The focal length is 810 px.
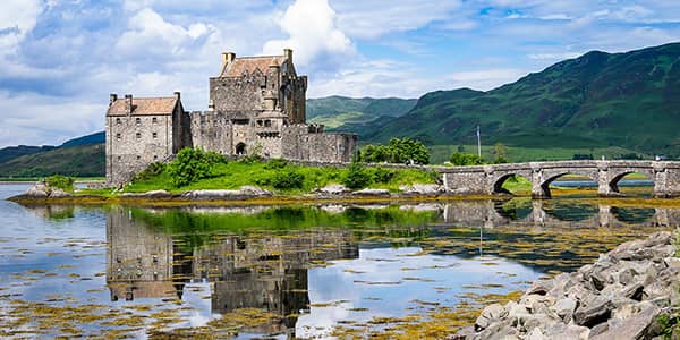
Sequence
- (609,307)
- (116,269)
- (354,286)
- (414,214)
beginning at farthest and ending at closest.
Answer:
(414,214) → (116,269) → (354,286) → (609,307)

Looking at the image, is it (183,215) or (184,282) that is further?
(183,215)

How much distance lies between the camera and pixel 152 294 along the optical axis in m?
28.4

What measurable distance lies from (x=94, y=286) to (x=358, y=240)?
57.8ft

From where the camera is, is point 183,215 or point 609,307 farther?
point 183,215

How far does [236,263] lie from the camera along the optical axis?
117 feet

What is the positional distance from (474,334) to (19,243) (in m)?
34.6

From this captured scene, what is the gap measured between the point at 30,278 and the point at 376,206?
42.1 m

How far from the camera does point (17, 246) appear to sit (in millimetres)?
45031

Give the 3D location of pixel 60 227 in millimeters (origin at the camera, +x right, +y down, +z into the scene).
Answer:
(-19731, 4042, 57375)

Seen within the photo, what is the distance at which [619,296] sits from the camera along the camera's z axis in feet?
58.0

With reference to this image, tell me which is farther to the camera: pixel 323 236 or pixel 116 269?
pixel 323 236

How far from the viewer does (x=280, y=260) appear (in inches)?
1437

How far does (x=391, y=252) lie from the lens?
131 ft

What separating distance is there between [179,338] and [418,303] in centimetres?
810

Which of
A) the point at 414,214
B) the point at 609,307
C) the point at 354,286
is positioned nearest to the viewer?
the point at 609,307

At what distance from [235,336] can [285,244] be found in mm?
21085

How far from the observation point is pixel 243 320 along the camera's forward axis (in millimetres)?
23672

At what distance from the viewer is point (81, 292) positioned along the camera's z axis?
94.4ft

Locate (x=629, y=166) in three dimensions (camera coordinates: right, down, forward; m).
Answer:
(27.05, -0.37, 75.88)

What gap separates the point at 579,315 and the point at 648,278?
2.67m

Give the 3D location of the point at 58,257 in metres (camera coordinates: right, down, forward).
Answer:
(-13.72, 4.28, 39.56)

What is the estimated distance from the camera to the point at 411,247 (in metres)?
41.3
